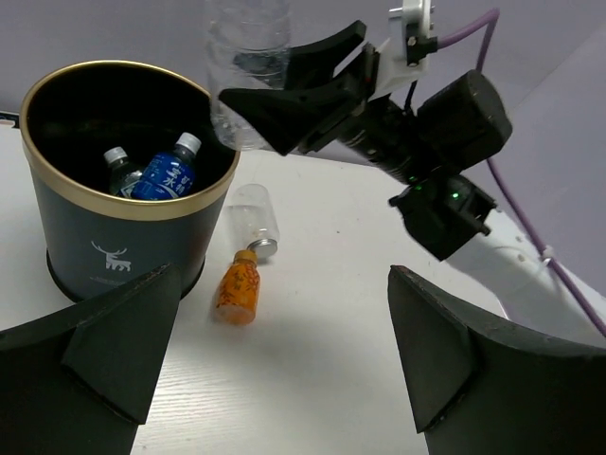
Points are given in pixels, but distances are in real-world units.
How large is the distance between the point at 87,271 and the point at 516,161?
943 mm

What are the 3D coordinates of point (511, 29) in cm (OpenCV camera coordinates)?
(42.8, -39.8, 72.8)

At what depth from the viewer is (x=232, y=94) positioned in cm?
31.4

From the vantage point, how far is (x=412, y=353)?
0.12 metres

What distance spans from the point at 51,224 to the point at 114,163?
0.15 metres

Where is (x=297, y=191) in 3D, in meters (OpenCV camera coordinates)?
(0.004, -0.088, 0.816)

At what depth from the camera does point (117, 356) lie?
10.0 centimetres

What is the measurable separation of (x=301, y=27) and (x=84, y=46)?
35.7 cm

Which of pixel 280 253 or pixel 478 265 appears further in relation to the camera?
pixel 280 253

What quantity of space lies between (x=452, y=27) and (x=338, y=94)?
56.8 centimetres

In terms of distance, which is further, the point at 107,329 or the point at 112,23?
the point at 112,23

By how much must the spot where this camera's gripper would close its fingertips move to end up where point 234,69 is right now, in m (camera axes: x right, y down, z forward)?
(-0.046, -0.151, 0.159)

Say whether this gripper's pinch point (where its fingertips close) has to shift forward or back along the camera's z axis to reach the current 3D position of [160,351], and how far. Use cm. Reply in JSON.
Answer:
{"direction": "back", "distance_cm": 2.0}

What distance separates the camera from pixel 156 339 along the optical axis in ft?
0.41

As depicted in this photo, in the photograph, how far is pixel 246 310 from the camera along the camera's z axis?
55.7 cm

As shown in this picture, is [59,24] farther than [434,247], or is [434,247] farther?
[59,24]

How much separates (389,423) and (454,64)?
70.5 cm

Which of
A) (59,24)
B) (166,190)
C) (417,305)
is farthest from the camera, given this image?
(59,24)

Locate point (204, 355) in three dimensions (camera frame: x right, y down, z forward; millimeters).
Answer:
(-135, 185, 549)

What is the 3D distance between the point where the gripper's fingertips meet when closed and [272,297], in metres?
0.51

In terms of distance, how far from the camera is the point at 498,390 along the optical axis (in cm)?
6.6

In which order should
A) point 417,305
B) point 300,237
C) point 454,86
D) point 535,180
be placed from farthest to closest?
point 535,180, point 300,237, point 454,86, point 417,305

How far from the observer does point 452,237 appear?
35.5 cm

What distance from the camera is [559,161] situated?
81.7 centimetres

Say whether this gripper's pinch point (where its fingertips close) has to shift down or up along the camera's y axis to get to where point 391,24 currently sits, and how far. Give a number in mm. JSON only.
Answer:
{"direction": "up", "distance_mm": 160}

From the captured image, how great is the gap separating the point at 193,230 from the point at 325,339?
330mm

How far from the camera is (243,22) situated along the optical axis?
28.5cm
